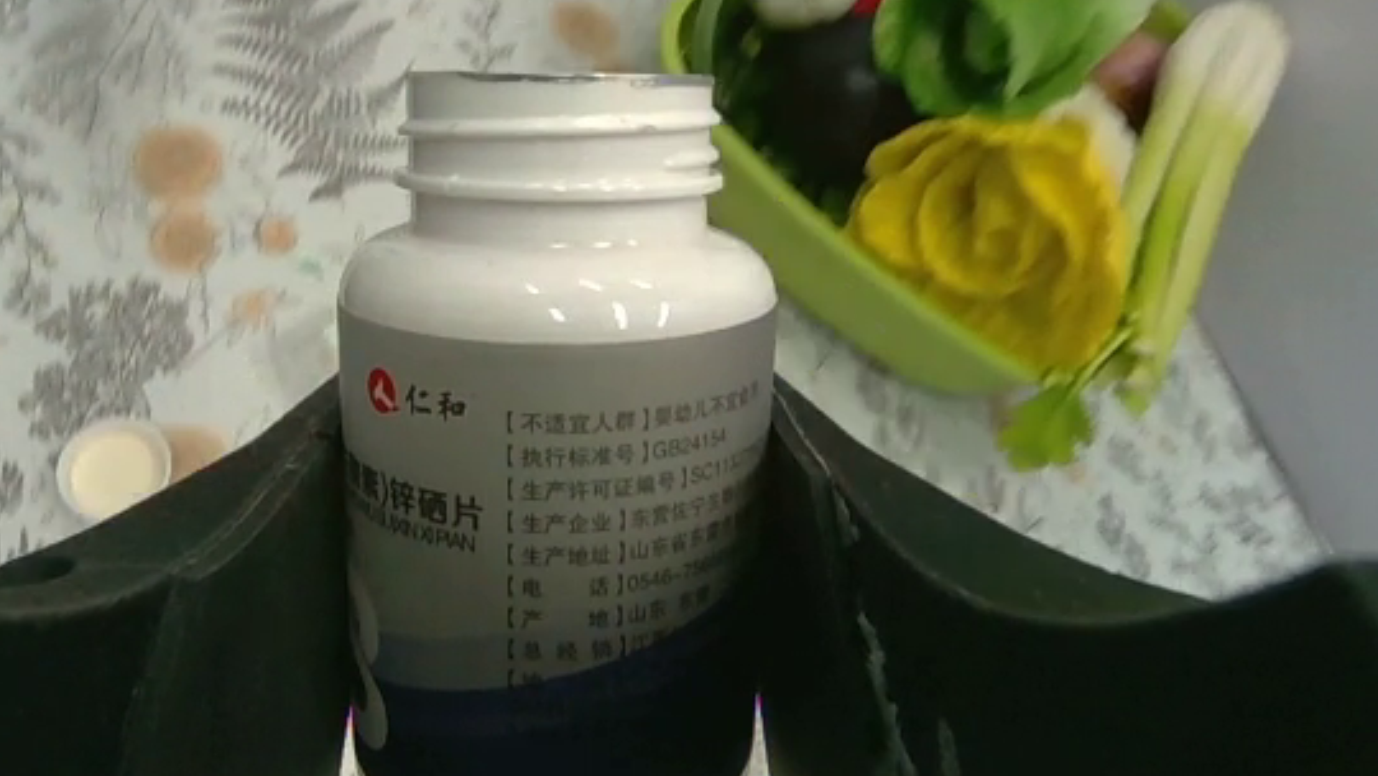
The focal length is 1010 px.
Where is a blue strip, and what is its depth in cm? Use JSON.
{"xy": [611, 756], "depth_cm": 10.5}
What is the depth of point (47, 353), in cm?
39.6
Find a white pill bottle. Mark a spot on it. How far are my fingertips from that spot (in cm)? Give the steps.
Where the fingertips would meet: at (560, 388), depth ≈ 14.9 cm
White pill bottle: at (555, 343), depth ≈ 9.6 cm
Forward = object depth − fingertip depth = 9.6 − 14.9 = -5.3 cm
Right of the fingertips ≈ 0.0 cm
Down from the fingertips ≈ -1.1 cm
Total distance = √(forward² + right² + down²) = √((-5.3)² + 0.0² + (-1.1)²) = 5.4 cm
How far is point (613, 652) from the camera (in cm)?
10.2
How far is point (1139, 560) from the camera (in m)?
0.517
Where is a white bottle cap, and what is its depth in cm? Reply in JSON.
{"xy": [118, 458], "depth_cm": 38.6}
